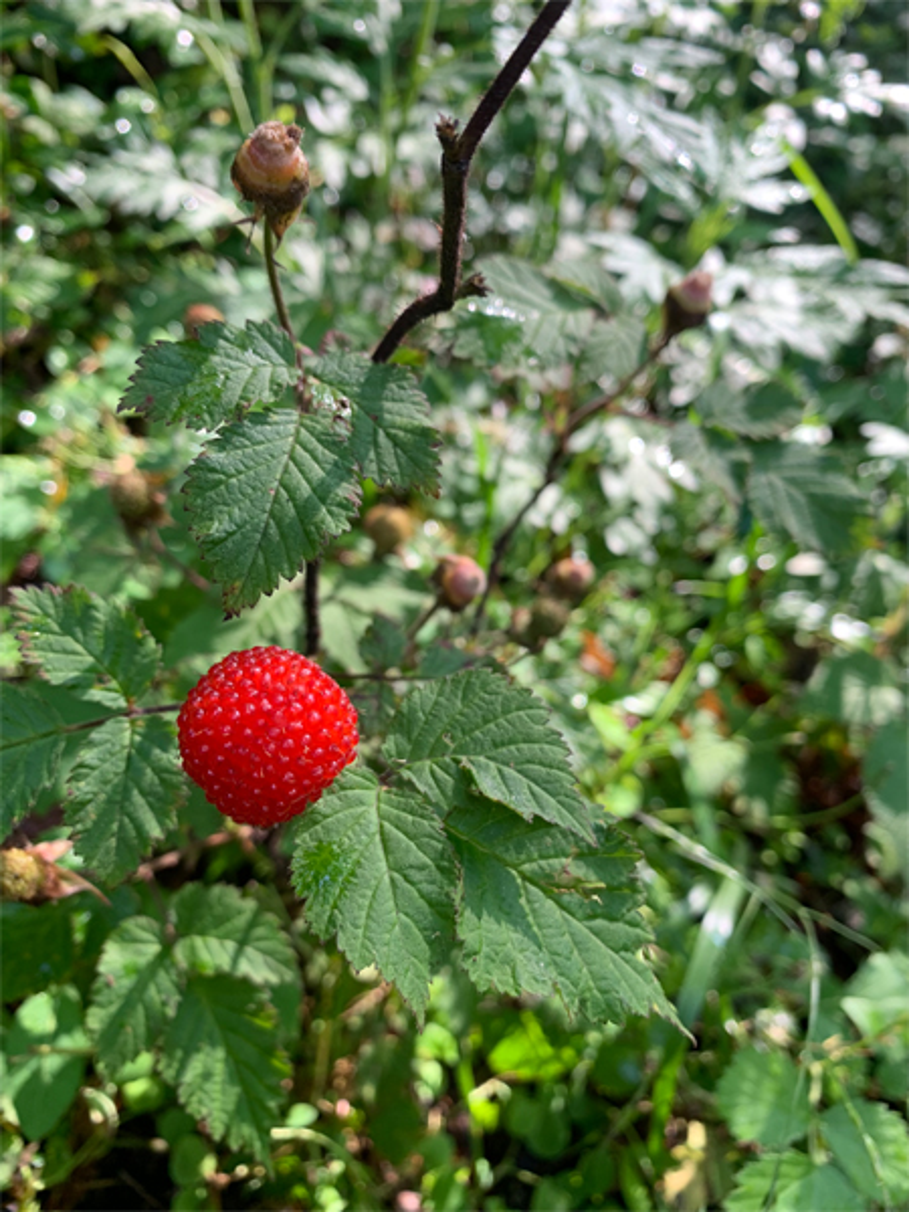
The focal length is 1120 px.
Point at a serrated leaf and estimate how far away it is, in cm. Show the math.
Pixel: (378, 879)
Edge pixels: (338, 780), (423, 1017)
Apparent span = sqrt((423 - 338)^2 + (1017 - 780)^2) = 252 px
Real span: about 3.2 cm
Distance = focal length * real span / apparent span = 1120 * 3.2 / 252 = 14.2 cm
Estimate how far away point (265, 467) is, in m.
0.140
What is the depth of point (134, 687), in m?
0.166
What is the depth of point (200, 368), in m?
0.141
